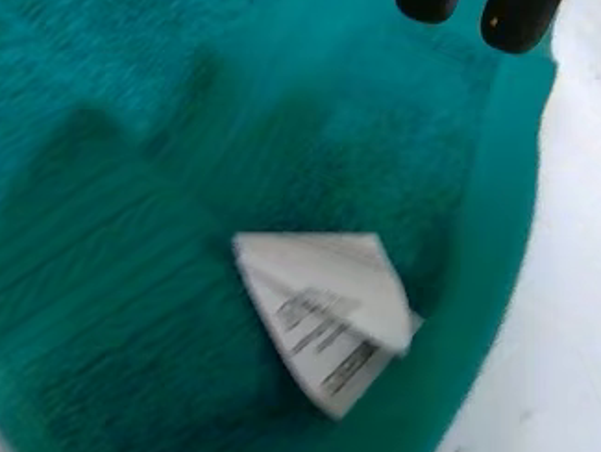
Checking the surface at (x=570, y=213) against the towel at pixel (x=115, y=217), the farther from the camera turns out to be the surface at (x=570, y=213).
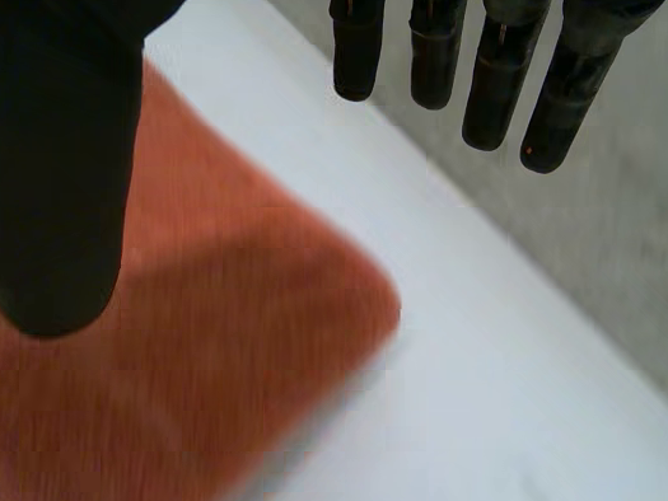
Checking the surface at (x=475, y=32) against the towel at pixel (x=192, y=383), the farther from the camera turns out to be the surface at (x=475, y=32).
